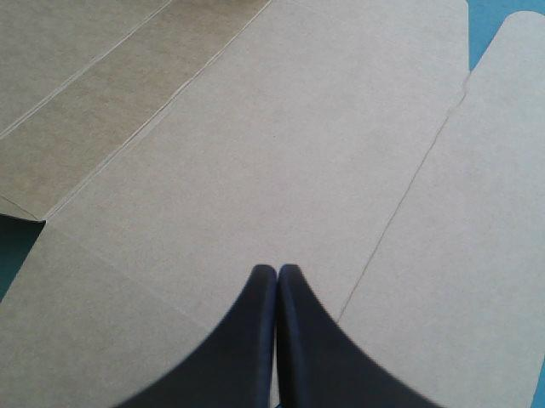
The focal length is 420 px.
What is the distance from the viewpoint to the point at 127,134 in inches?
12.35

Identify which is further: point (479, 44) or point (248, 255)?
point (479, 44)

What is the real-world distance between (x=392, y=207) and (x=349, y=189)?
30 mm

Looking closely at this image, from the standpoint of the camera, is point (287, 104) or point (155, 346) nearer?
point (155, 346)

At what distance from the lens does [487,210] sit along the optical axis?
0.270 metres

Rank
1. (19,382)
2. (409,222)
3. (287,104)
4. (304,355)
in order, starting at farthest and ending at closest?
(287,104) > (409,222) > (19,382) > (304,355)

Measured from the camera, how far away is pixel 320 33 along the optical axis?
369 mm

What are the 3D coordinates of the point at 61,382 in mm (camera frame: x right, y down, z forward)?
(-110, 103, 222)

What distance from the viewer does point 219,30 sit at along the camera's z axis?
0.377 meters

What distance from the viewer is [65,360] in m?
0.227

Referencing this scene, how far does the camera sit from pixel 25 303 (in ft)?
0.805

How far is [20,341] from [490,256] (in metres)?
0.272

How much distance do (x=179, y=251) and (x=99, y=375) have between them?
0.077 metres

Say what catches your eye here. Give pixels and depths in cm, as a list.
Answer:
- flat board (282,145): 30.3 cm

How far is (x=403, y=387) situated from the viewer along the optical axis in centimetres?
6.6

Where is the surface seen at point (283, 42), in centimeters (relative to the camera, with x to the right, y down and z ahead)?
(1.1, -12.3, 36.6)

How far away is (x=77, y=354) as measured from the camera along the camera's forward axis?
9.02 inches

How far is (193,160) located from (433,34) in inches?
9.19
